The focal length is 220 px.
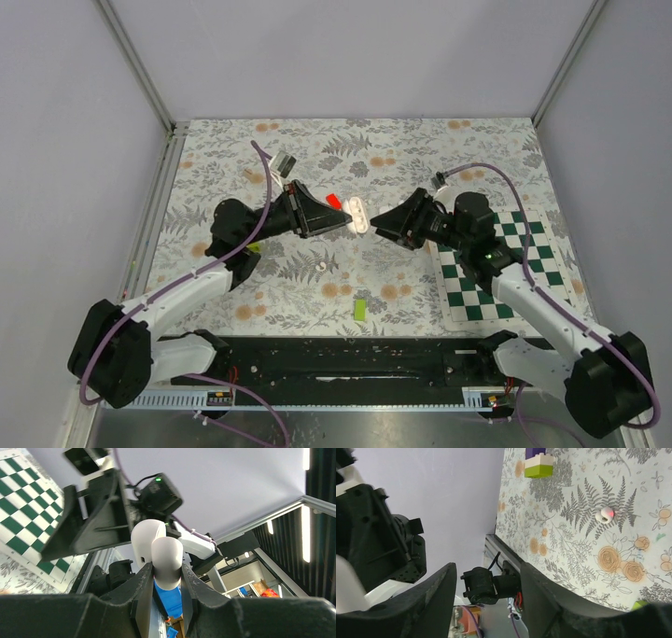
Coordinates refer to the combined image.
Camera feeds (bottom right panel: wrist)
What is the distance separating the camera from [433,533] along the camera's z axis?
0.788 meters

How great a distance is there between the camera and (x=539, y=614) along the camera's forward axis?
0.095 m

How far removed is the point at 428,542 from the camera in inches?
31.14

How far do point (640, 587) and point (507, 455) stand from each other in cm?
52.4

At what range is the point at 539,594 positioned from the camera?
0.093m

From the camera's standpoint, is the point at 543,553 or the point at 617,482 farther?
the point at 543,553

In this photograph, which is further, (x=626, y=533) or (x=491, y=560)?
(x=491, y=560)

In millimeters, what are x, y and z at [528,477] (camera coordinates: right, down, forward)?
(56, -150, 500)

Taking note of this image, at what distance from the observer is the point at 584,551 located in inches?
15.00

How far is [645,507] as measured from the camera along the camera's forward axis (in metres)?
0.282

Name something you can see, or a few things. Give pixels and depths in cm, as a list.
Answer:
- case (604, 516): 32.6 cm

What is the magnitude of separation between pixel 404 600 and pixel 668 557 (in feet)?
0.946

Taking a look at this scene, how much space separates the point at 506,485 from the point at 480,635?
639 millimetres

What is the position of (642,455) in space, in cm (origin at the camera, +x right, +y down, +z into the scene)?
(17.5, -11.1, 28.4)

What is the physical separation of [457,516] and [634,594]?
2.064ft

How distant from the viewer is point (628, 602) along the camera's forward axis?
1.011ft

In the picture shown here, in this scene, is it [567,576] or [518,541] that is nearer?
[567,576]

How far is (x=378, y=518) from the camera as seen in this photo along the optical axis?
222mm
